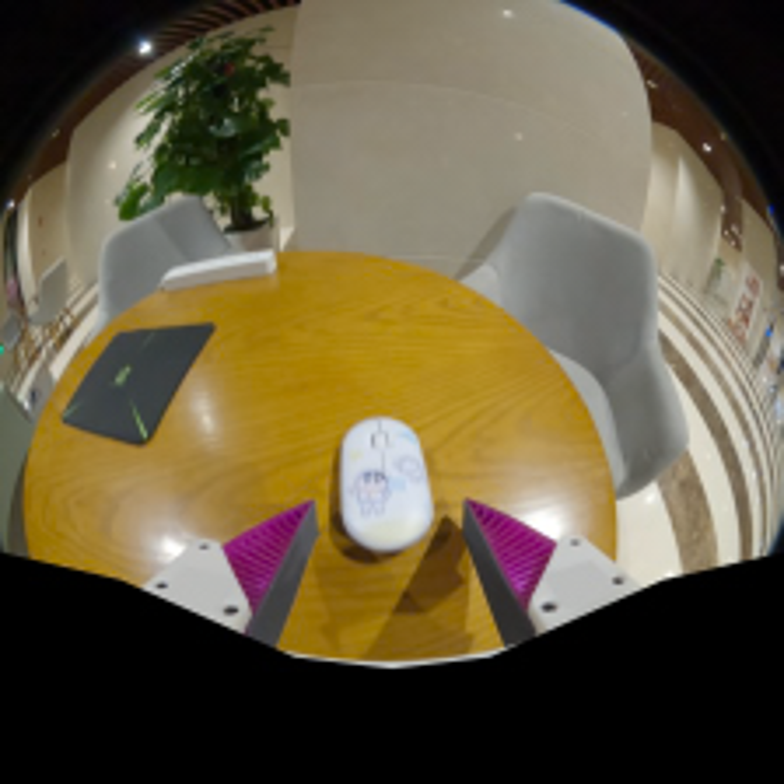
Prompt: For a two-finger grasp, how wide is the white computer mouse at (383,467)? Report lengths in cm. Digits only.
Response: 5.8

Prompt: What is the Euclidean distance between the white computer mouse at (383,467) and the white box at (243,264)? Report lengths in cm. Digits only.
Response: 43.3

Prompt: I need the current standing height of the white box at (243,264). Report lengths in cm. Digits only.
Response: 2.9

